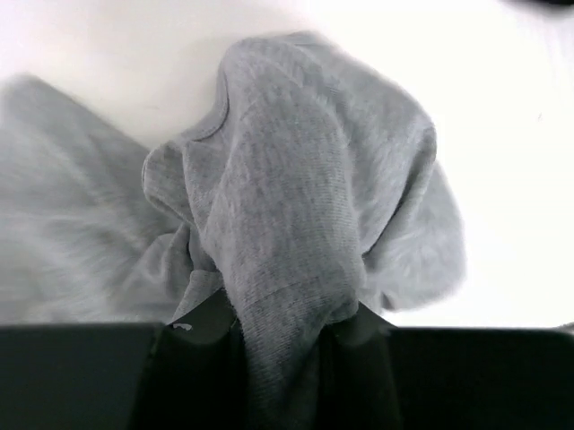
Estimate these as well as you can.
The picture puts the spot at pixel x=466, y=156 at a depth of 18.4 cm.
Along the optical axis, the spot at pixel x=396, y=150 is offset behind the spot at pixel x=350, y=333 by 7.6 cm.
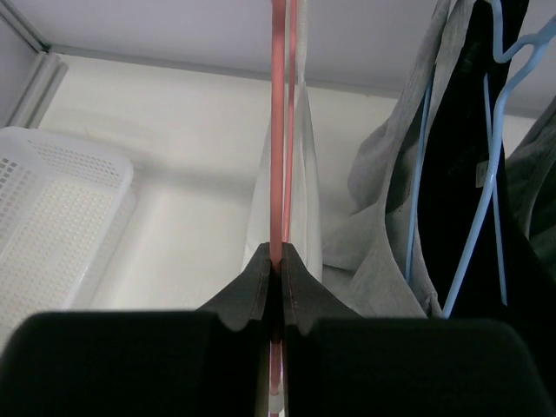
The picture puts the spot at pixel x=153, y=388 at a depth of 2.9 cm.
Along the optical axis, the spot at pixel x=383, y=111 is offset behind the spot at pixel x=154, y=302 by 9.9 cm.
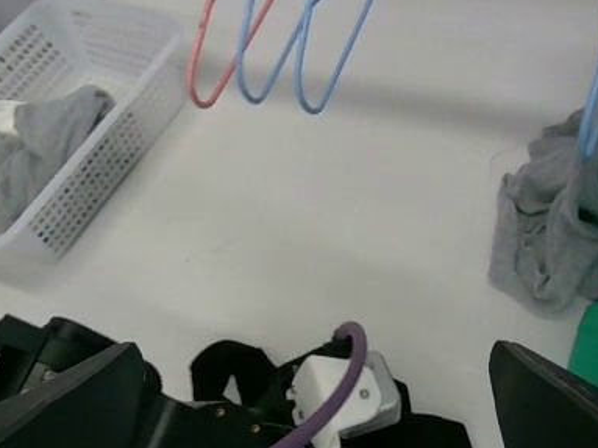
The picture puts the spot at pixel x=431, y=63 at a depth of 75.5 cm.
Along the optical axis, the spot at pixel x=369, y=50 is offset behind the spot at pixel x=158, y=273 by 12.1 cm.
